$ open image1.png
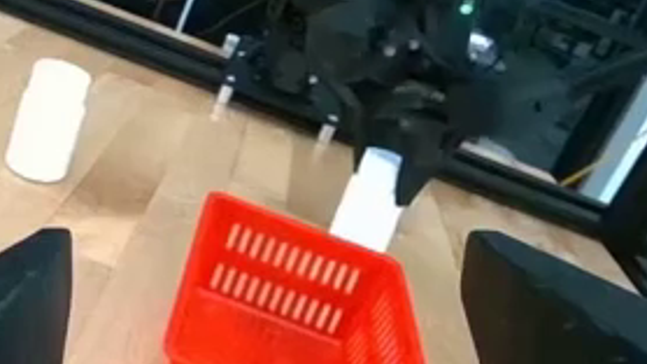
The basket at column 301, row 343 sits 17.1 in from the camera.
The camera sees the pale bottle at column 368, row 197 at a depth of 21.0 in.
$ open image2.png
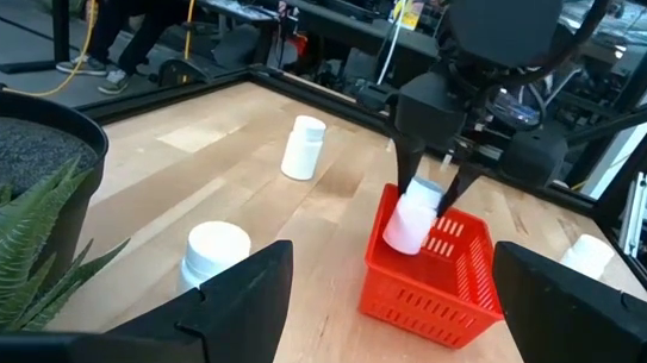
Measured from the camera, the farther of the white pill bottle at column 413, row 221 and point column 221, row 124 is point column 221, row 124.
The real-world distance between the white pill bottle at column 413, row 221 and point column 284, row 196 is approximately 6.0 in.
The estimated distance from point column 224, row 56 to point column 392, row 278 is 95.2 in.
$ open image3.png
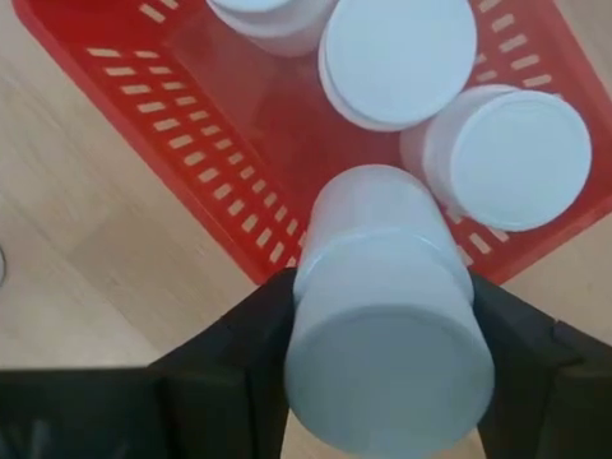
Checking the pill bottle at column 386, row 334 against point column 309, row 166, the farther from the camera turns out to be point column 309, row 166.
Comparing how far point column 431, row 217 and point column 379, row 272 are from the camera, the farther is point column 431, row 217.
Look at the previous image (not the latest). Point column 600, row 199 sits 27.3 in from the camera.
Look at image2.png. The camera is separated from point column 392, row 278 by 11.4 in.
